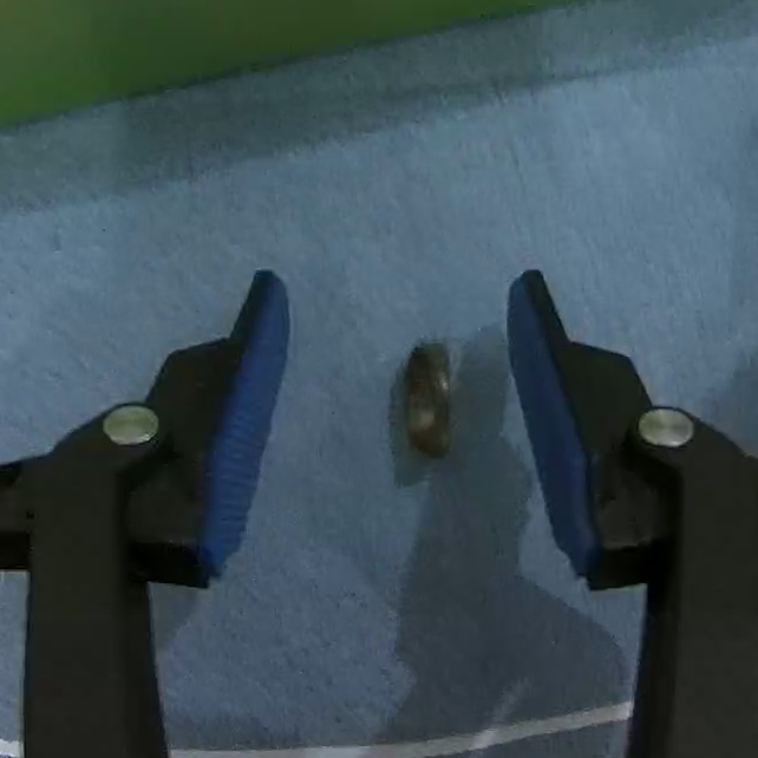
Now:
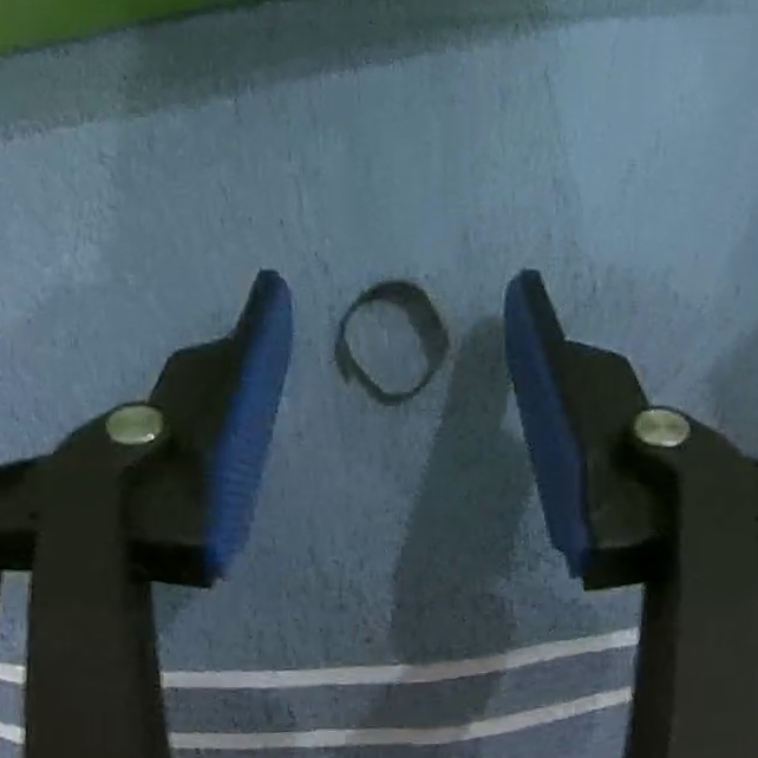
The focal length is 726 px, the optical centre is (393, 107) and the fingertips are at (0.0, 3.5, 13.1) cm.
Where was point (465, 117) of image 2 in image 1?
[426, 191]
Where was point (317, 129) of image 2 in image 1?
[272, 212]
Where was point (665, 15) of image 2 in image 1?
[635, 73]
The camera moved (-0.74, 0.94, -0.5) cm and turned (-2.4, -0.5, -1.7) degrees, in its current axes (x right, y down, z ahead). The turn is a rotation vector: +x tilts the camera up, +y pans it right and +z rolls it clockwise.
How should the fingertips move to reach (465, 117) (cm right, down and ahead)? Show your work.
In image 1: (426, 191)
Lens distortion: small
Without the rotation = (426, 191) rotated by (2.4, 0.5, 1.7) degrees = (430, 161)
Disparity in y = 161 - 117 = 44 px
Pixels from centre = 161 - 107 = 54 px
Depth = (focal length * move down - pixels from centre * move ahead) / disparity = (726 * 0.94 - 54 * (-0.5)) / 44 = (682.44 - (-27)) / 44 = 709.44 / 44 = 16.1 cm
Right of the camera = (x - centre x) * depth / focal length = (465 - 393) * 16.1 / 726 = 1.6 cm
Down from the camera = (y - centre y) * depth / focal length = (117 - 107) * 16.1 / 726 = 0.2 cm
From the fingertips = (right, down, depth) - fingertips = (1.6, 0.2, 16.1) - (0.0, 3.5, 13.1) = (1.6, -3.3, 3.0) cm
Between the fingers? no
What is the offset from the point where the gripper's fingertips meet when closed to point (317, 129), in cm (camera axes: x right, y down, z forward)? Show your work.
In image 1: (272, 212)
Lens distortion: small
Without the rotation = (272, 212) rotated by (2.4, 0.5, 1.7) degrees = (277, 177)
Disparity in y = 177 - 129 = 48 px
Pixels from centre = 177 - 107 = 70 px
Depth = (focal length * move down - pixels from centre * move ahead) / disparity = (726 * 0.94 - 70 * (-0.5)) / 48 = (682.44 - (-35)) / 48 = 717.44 / 48 = 14.9 cm
Right of the camera = (x - centre x) * depth / focal length = (317 - 393) * 14.9 / 726 = -1.6 cm
Down from the camera = (y - centre y) * depth / focal length = (129 - 107) * 14.9 / 726 = 0.5 cm
From the fingertips = (right, down, depth) - fingertips = (-1.6, 0.5, 14.9) - (0.0, 3.5, 13.1) = (-1.6, -3.0, 1.8) cm
Between the fingers? no
